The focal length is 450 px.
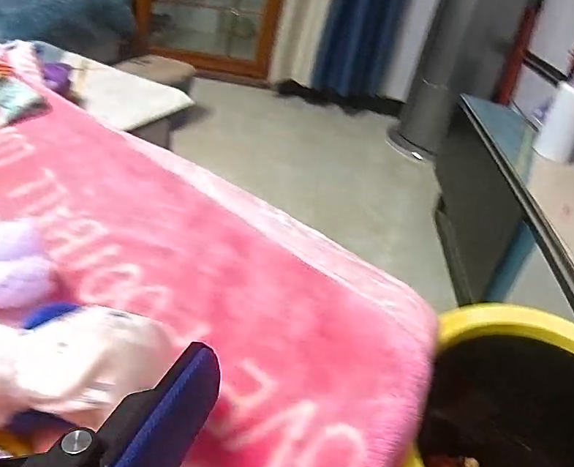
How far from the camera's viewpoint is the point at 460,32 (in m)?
1.594

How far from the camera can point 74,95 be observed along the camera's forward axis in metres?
0.856

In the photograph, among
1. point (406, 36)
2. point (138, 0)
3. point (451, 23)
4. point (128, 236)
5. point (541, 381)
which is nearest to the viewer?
point (128, 236)

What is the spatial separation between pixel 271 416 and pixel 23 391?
12.5cm

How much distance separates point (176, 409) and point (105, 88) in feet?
3.150

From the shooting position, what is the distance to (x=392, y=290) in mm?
312

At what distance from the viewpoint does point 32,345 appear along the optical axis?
0.168m

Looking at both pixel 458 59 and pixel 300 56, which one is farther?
pixel 300 56

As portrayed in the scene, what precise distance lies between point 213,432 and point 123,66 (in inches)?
66.67

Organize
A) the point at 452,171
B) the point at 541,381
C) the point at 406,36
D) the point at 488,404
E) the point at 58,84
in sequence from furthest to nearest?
the point at 406,36 > the point at 452,171 > the point at 58,84 > the point at 488,404 > the point at 541,381

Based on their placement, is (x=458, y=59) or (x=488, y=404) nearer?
(x=488, y=404)

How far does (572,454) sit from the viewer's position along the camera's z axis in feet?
1.218

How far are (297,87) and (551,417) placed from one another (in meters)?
2.082

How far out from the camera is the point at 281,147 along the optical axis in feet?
5.830

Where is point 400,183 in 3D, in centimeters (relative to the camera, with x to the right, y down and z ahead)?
(43.5, -19.5, 169.6)

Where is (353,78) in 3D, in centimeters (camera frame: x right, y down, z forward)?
(29.8, -74.3, 206.3)

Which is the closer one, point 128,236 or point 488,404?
point 128,236

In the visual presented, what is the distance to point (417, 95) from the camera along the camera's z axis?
183.8cm

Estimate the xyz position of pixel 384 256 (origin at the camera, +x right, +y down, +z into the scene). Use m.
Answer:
(0.288, 0.068, 1.308)

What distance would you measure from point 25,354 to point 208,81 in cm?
227.6

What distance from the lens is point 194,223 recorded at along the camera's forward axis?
34.7 centimetres

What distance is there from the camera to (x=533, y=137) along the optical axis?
109.9 cm

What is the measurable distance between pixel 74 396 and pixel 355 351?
0.547ft
